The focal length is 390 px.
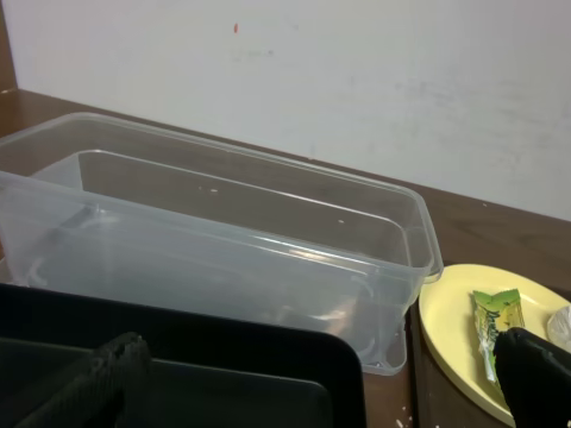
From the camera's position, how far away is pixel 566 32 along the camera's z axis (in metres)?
0.466

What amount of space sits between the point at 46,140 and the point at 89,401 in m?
0.300

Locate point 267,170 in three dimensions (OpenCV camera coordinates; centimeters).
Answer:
(-1.6, -3.9, 35.4)

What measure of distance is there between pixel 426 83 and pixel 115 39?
46.4 cm

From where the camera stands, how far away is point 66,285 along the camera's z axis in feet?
1.001

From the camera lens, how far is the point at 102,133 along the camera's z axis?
0.363m

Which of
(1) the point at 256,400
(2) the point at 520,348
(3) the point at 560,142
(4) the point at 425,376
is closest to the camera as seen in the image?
(2) the point at 520,348

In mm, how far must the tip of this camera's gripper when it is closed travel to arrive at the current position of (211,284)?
186

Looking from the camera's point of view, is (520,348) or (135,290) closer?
(520,348)

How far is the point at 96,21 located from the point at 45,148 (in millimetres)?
368

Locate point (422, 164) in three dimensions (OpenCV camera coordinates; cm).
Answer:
(21.6, -7.7, 58.9)

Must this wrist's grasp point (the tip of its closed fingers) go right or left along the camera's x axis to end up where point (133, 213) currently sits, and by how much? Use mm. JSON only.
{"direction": "left", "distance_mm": 100}

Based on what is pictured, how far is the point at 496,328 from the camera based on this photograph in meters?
0.328

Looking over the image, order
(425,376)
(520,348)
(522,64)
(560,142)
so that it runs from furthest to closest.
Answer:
(560,142), (522,64), (425,376), (520,348)

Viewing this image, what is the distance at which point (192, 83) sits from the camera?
607mm

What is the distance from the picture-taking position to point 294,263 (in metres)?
0.241

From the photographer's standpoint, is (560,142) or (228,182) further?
(560,142)

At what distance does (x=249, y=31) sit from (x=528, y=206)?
0.505 metres

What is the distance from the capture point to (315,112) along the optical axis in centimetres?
58.6

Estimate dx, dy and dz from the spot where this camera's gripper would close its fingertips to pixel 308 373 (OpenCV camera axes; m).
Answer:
(0.009, 0.080, 0.178)

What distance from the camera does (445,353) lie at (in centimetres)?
31.0

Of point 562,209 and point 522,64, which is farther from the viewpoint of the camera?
point 562,209

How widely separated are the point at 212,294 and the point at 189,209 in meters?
0.142

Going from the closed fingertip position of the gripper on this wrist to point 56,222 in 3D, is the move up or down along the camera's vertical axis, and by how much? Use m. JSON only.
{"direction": "up", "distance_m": 0.028}

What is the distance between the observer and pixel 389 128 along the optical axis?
57.4 cm

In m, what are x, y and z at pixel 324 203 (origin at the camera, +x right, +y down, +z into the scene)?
(0.037, -0.009, 0.361)

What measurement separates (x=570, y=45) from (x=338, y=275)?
488 mm
